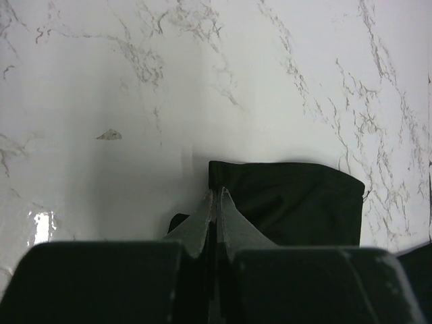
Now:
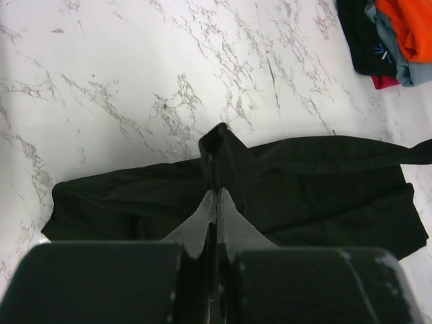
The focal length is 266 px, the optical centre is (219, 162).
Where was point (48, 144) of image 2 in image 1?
out of view
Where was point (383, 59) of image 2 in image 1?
out of view
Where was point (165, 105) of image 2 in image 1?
hidden
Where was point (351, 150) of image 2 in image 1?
out of view
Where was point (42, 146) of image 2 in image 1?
out of view
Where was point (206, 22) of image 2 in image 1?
[363, 112]
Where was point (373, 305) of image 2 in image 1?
on the gripper
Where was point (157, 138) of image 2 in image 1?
out of view
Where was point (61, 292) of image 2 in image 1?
on the gripper
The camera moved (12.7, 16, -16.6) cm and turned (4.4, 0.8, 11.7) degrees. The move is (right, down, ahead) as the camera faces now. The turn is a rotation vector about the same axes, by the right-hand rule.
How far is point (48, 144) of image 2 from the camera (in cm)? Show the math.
Same point in image 1: out of view, so can't triangulate
Estimated depth ≈ 27.8 cm
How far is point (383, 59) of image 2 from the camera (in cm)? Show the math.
Same point in image 1: out of view, so can't triangulate
Estimated depth ≈ 49.7 cm
